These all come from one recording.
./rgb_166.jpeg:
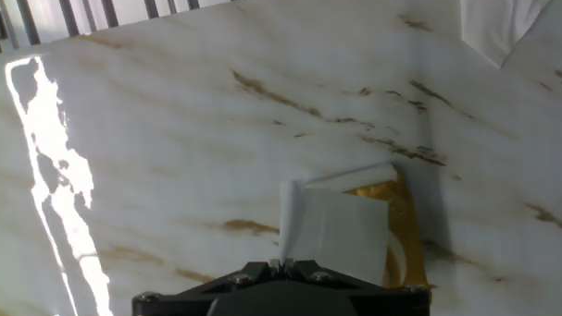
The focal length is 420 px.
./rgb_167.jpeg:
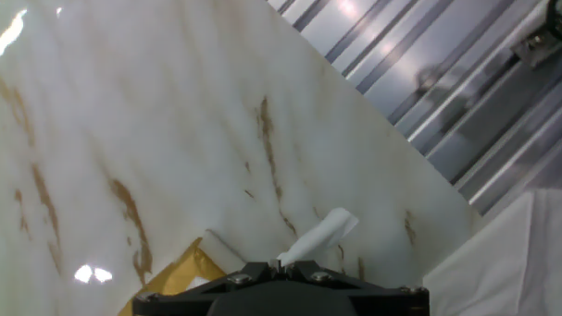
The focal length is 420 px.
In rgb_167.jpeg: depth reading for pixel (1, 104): 37.5 centimeters
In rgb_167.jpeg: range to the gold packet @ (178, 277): 33.2 centimeters
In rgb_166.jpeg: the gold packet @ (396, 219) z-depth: 36.5 centimeters
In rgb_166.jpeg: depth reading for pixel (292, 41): 38.7 centimeters
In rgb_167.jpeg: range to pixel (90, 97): 37.2 centimeters
